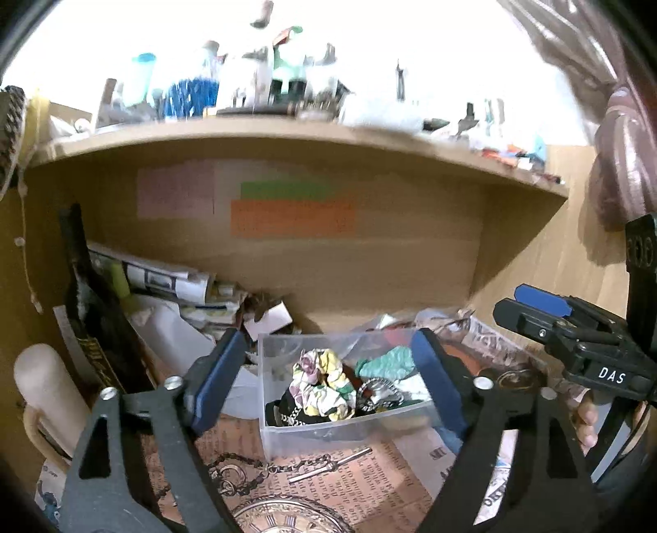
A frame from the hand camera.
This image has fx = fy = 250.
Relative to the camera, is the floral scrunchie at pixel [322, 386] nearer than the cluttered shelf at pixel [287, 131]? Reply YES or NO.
NO
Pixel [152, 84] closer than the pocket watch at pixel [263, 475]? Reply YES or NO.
NO
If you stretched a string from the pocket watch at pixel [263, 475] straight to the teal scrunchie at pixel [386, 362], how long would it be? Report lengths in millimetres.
220 millimetres
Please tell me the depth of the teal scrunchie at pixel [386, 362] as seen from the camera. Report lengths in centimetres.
32.3 centimetres
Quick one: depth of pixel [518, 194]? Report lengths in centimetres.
38.0 centimetres
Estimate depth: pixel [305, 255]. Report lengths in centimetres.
43.2 centimetres
